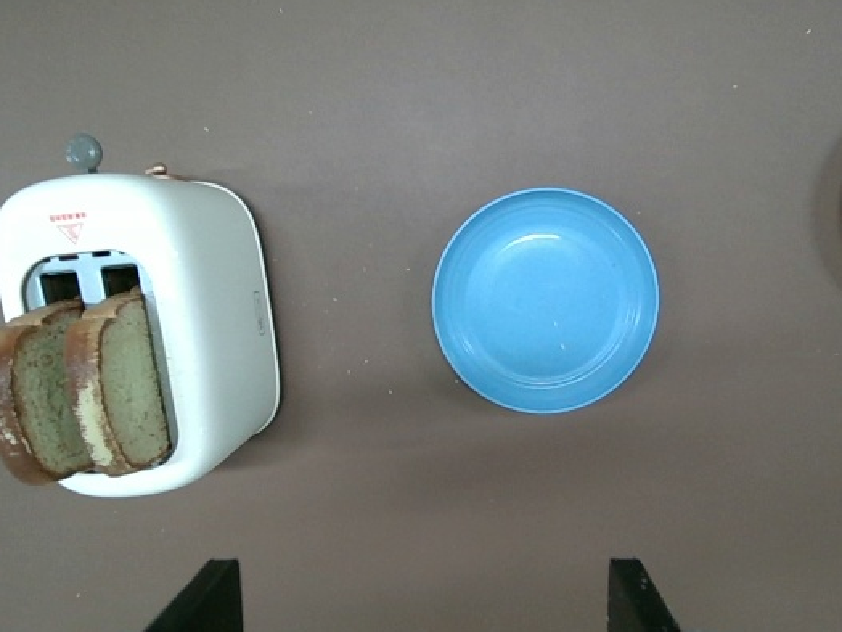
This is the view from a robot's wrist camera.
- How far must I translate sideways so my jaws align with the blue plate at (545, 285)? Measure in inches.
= right: 3.2
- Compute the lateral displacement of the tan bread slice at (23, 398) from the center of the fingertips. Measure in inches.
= left: 9.6
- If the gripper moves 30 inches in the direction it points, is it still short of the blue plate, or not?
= No.
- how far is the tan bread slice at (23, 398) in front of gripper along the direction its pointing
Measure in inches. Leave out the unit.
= 7.5
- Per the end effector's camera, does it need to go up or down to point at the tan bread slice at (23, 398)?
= up
